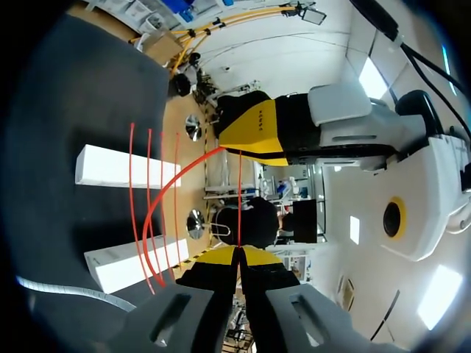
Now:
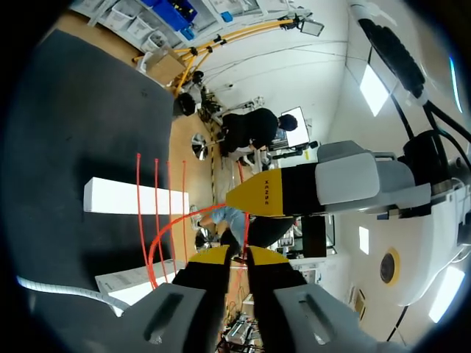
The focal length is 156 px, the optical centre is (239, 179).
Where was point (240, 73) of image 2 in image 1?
[237, 57]
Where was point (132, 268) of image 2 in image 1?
[121, 243]
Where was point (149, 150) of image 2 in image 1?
[142, 126]
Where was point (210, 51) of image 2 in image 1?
[208, 33]
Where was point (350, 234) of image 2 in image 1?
[341, 223]
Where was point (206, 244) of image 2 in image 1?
[197, 226]
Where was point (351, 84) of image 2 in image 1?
[350, 74]
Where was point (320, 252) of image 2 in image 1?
[311, 239]
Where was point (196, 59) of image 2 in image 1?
[194, 41]
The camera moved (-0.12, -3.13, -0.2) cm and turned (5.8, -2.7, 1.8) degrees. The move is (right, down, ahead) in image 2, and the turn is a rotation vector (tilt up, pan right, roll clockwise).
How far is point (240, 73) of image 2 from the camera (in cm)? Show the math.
In image 1: (237, 57)
Lens distortion: too large to triangulate
Estimated depth ≈ 216.9 cm
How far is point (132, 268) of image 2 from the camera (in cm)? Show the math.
In image 1: (121, 243)
Lens distortion: too large to triangulate
Estimated depth ≈ 29.4 cm
